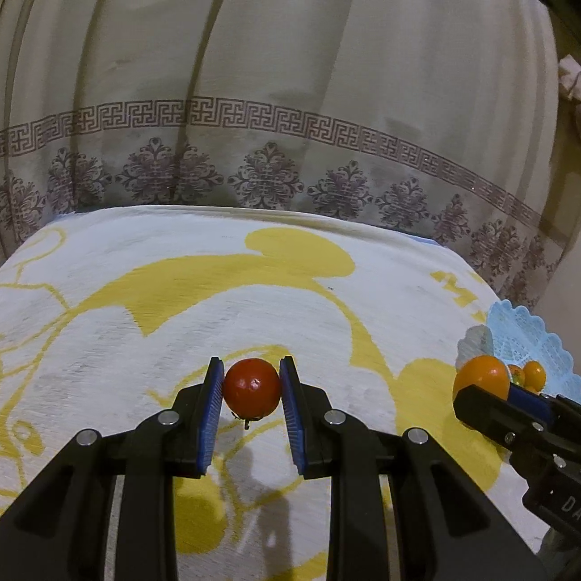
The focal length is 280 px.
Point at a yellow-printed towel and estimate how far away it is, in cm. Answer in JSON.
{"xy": [111, 311], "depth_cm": 23.0}
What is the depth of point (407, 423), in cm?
18.7
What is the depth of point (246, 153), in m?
0.42
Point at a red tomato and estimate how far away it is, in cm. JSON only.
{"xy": [253, 388], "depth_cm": 11.2}
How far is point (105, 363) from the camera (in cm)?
19.2
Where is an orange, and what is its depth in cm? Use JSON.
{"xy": [476, 370], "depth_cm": 10.2}
